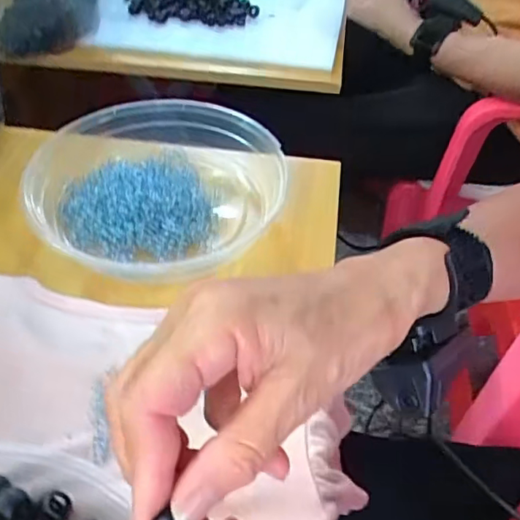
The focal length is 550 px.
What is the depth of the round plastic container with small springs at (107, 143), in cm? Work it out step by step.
Edges: (22, 202), (288, 172)
Real span ≈ 21.9 cm
Apparent span = √((288 − 22)² + (202 − 172)²) = 268 px
Distance = focal length × real span ÷ apparent span = 550 × 21.9 ÷ 268 = 44.9 cm
